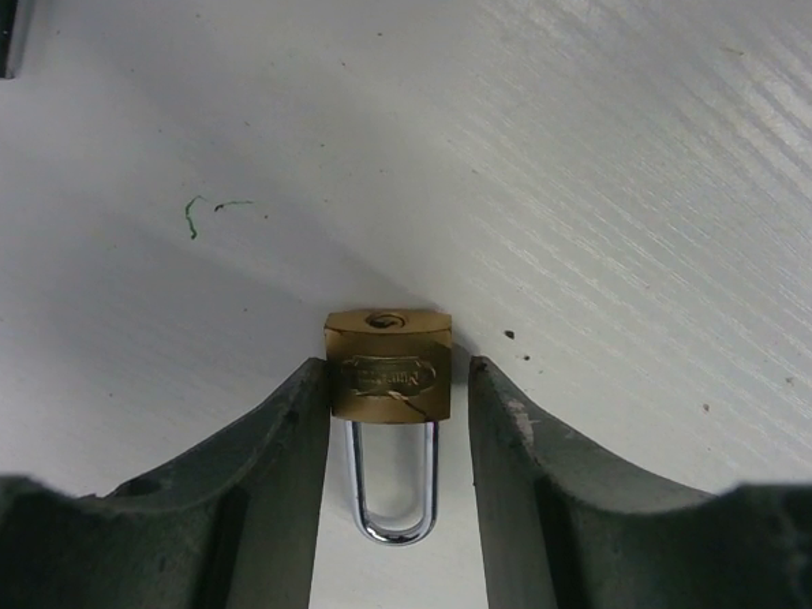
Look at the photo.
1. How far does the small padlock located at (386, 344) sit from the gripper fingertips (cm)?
1.5
